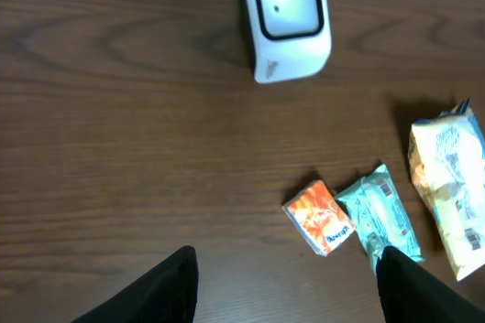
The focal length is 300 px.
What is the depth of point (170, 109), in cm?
34.0
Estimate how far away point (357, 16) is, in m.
0.418
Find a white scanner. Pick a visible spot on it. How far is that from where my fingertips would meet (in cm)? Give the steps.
Where the fingertips would meet: pixel (282, 264), depth ≈ 9.5 cm
White scanner: pixel (288, 16), depth ≈ 31.3 cm
Ahead = object depth - fingertip depth = 31.3 - 9.5 = 21.8 cm
Right of the fingertips ≈ 0.4 cm
Down from the fingertips ≈ -18.5 cm
Distance = √(ahead² + right² + down²) = √(21.8² + 0.4² + (-18.5)²) = 28.6 cm
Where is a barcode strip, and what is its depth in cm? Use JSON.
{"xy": [471, 235], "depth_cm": 35.5}
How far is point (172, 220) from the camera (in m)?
0.326
